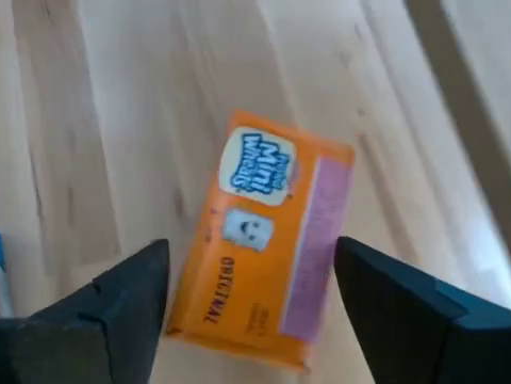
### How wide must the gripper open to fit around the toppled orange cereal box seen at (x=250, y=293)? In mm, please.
Approx. 40 mm.

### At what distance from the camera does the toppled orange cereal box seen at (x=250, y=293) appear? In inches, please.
Approx. 3.7 in.

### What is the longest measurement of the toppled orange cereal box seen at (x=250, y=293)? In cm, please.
Approx. 6.7 cm.

